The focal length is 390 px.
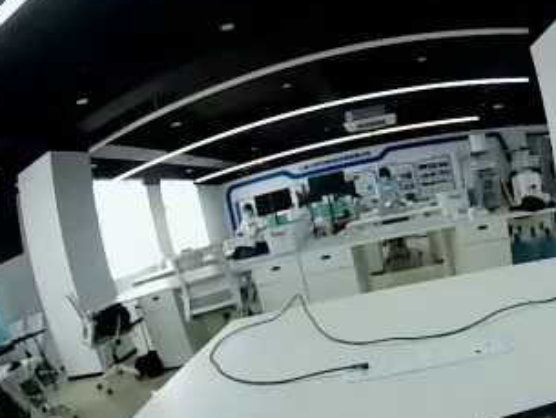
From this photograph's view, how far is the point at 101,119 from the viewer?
354.0cm

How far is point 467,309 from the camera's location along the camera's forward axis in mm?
766

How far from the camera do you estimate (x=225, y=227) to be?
5610 millimetres

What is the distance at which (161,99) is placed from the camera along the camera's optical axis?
3.59 meters

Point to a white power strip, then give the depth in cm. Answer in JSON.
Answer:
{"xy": [425, 358], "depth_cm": 59.1}

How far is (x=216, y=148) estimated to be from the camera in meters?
5.53

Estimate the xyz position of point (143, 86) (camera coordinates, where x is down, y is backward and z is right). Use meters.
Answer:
(-1.128, -3.227, -1.258)

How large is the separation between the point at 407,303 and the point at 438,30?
9.900 feet

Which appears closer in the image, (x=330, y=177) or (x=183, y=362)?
(x=183, y=362)

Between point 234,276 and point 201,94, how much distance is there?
1.86 metres

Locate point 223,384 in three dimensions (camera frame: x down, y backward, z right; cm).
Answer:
(34.7, -73.2, -12.7)

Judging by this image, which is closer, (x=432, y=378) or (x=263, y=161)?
(x=432, y=378)

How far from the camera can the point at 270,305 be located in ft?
9.41

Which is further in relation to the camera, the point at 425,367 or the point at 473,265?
the point at 473,265

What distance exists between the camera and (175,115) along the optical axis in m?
4.27

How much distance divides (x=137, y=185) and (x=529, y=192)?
15.402ft

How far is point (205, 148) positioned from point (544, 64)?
433.2 cm

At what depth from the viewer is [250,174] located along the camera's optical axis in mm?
5520

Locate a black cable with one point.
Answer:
[332,338]

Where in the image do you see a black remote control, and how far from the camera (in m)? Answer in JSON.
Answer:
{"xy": [542, 417], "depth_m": 0.312}
